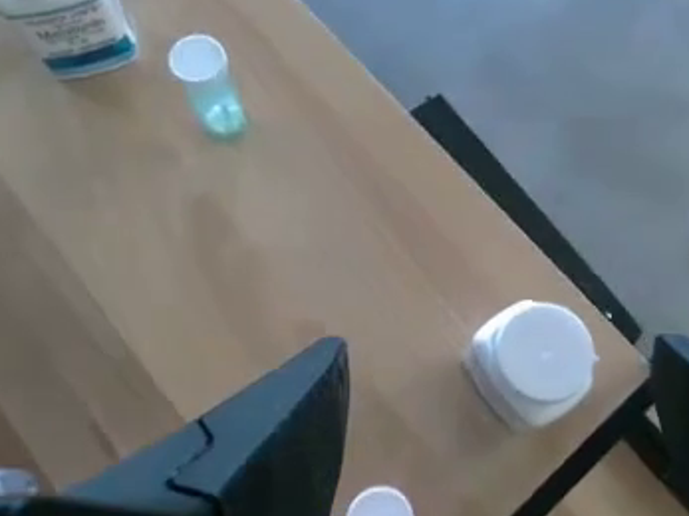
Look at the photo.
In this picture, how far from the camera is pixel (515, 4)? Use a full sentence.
Along the camera's viewing axis, pixel (515, 4) is 1.585 m out.
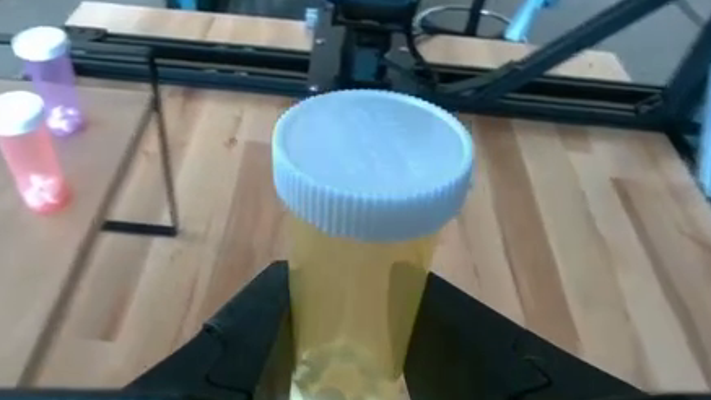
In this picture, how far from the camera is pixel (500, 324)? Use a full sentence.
Along the camera's viewing axis, pixel (500, 324) is 0.080 m out.
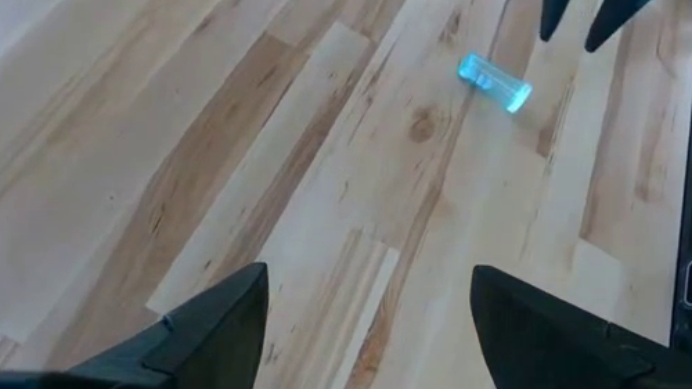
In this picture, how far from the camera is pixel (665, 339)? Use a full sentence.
Along the camera's viewing axis, pixel (665, 339) is 0.355 m out.
